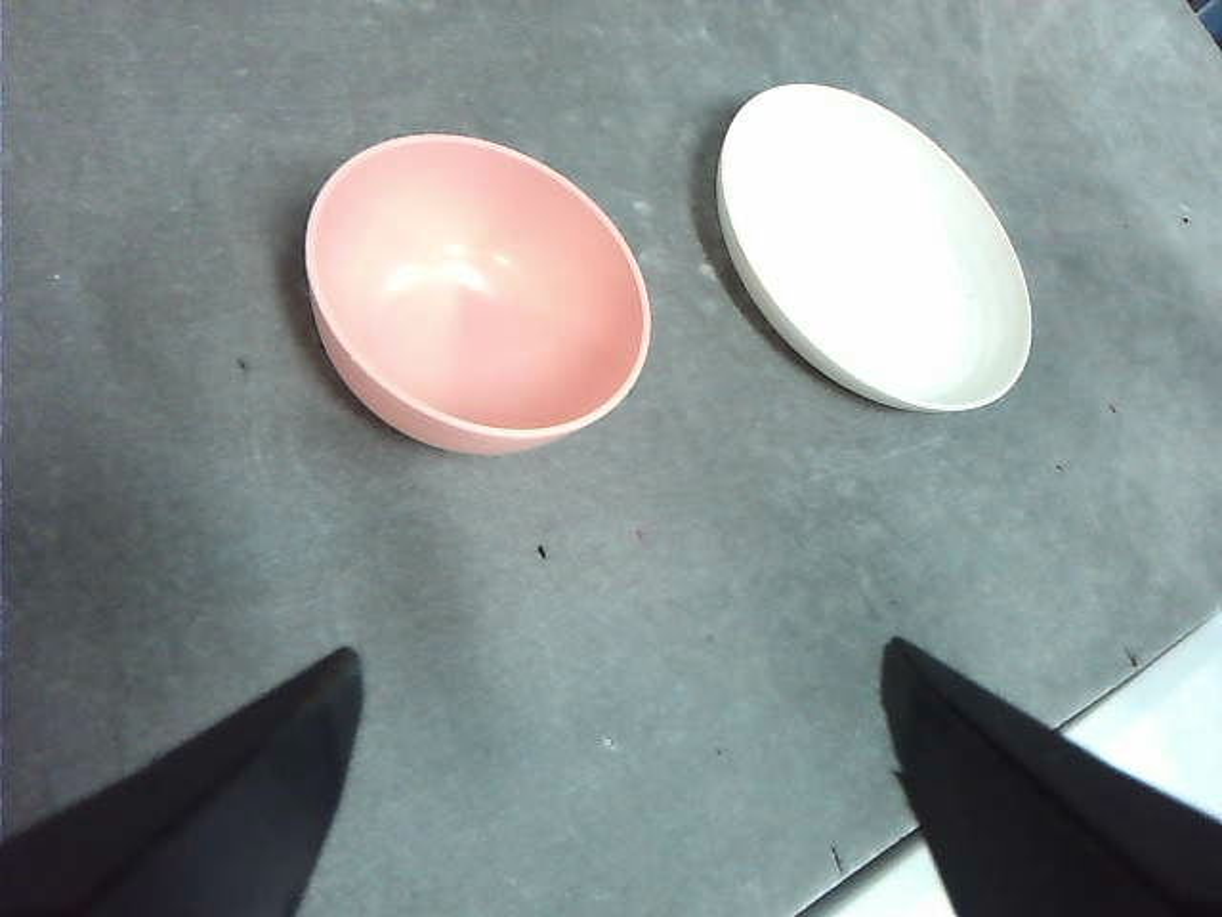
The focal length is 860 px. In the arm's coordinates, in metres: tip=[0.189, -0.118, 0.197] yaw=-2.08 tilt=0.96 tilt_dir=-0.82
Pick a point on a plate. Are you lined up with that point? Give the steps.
Plate: at (873, 245)
Spot straight below the gripper: (400, 834)
Gap right in the picture ~ 0.221 m
Gap up in the picture ~ 0.311 m
Picture right, in the arm's axes = (cos(yaw), sin(yaw)) = (cos(-2.08), sin(-2.08)) = (-0.487, -0.873)
Picture up, in the arm's axes = (-sin(yaw), cos(yaw)) = (0.873, -0.487)
Move = gap right * picture right + gap up * picture up = 0.221 * (-0.487, -0.873) + 0.311 * (0.873, -0.487) = (0.164, -0.344) m
Goal = tip + move = (0.189, -0.118) + (0.164, -0.344) = (0.353, -0.462) m
Distance to move = sqrt(0.164**2 + (-0.344)**2) = 0.381 m
Lined up (within 0.02 m)? 0.381 >= 0.02, so no
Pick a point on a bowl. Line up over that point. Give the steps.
Bowl: at (478, 293)
Spot straight below the gripper: (400, 834)
Gap right in the picture ~ 0.003 m
Gap up in the picture ~ 0.198 m
Picture right, in the arm's axes = (cos(yaw), sin(yaw)) = (cos(-2.08), sin(-2.08)) = (-0.487, -0.873)
Picture up, in the arm's axes = (-sin(yaw), cos(yaw)) = (0.873, -0.487)
Move = gap right * picture right + gap up * picture up = 0.003 * (-0.487, -0.873) + 0.198 * (0.873, -0.487) = (0.171, -0.099) m
Goal = tip + move = (0.189, -0.118) + (0.171, -0.099) = (0.360, -0.217) m
Distance to move = sqrt(0.171**2 + (-0.099)**2) = 0.198 m
Already lined up (within 0.02 m)? 0.198 >= 0.02, so no
